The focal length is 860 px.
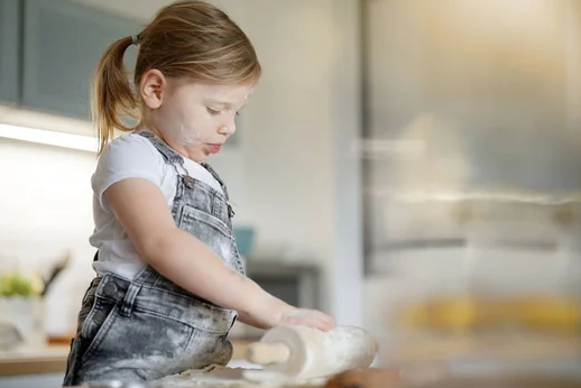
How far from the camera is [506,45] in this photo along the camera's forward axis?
41 cm

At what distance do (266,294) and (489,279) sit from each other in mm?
470

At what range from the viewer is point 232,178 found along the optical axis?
138 inches

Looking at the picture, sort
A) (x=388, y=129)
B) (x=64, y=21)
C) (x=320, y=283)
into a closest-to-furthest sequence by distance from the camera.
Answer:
(x=388, y=129) → (x=64, y=21) → (x=320, y=283)

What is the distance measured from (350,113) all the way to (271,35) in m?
0.69

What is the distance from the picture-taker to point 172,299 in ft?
2.90

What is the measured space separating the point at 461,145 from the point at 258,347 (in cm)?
34

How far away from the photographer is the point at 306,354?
0.71 metres

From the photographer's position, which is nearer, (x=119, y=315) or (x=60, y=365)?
(x=119, y=315)

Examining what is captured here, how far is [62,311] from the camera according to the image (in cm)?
262

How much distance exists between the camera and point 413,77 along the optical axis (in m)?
0.48

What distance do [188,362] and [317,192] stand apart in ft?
8.93

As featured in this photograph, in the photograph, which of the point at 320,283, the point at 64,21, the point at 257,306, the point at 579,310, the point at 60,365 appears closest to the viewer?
the point at 579,310

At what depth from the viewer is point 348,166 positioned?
140 inches

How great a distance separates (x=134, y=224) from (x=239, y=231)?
224cm

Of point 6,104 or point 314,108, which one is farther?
point 314,108

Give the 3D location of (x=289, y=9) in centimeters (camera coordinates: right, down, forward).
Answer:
(0, -84, 394)

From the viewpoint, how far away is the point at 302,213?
3635 millimetres

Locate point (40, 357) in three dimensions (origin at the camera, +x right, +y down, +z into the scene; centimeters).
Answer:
(-55, 36, 191)

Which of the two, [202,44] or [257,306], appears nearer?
[257,306]

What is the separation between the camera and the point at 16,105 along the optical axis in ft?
7.35

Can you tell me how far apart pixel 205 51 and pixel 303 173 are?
2.70 metres

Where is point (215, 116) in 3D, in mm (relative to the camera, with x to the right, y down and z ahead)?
(-85, -89, 989)
